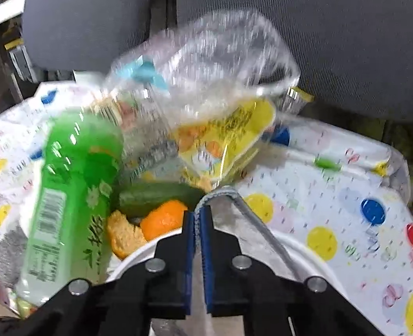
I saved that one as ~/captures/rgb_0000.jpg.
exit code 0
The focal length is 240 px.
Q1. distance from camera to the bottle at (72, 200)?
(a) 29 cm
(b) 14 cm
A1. (b)

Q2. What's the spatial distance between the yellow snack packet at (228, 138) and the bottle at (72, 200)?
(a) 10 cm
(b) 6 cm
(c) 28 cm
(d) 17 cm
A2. (d)

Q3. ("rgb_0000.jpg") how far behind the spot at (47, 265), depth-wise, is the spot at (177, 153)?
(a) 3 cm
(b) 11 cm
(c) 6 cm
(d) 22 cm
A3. (b)

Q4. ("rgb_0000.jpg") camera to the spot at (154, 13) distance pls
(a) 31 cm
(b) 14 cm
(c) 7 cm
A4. (a)

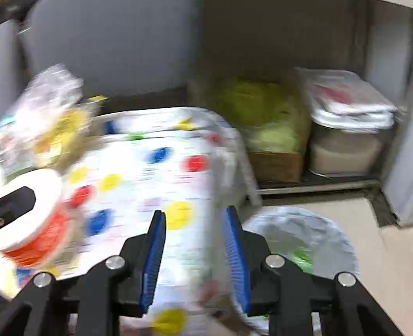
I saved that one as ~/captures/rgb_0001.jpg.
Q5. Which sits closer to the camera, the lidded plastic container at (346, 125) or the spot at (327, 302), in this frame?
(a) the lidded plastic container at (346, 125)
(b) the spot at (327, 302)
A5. (b)

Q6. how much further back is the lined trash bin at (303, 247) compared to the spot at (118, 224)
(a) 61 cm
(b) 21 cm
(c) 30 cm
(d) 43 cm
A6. (b)

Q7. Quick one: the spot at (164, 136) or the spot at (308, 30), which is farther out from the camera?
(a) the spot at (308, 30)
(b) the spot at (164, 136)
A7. (a)

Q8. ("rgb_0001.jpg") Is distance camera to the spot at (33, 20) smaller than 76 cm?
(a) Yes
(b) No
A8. (a)

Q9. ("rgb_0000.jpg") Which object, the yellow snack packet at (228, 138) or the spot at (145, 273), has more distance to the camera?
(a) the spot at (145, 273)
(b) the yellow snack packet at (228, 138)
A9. (b)

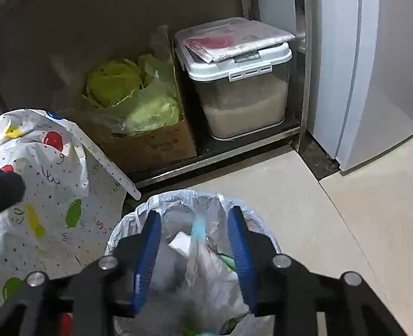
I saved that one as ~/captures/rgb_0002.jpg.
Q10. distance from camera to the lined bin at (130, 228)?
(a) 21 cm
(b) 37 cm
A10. (b)

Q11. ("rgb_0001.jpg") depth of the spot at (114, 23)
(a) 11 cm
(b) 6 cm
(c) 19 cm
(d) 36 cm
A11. (d)

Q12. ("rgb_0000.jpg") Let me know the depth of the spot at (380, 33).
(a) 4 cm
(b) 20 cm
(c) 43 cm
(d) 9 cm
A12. (b)

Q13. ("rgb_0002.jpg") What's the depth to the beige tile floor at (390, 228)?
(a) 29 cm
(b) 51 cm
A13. (b)

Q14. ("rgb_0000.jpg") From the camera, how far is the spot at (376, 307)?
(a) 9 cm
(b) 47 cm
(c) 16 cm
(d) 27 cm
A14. (c)

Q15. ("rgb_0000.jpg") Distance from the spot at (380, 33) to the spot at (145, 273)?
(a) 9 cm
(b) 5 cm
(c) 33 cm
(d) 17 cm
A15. (c)

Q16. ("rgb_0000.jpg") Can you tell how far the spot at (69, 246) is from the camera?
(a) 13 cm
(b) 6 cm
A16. (a)

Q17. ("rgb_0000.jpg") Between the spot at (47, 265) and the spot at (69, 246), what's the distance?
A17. 2 cm

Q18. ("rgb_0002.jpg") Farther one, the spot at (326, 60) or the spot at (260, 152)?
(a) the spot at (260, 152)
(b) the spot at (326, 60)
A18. (a)

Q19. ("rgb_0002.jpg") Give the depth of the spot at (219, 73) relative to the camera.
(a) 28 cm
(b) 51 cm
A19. (b)

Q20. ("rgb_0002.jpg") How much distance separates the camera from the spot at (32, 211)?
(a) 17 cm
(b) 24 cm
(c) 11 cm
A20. (b)

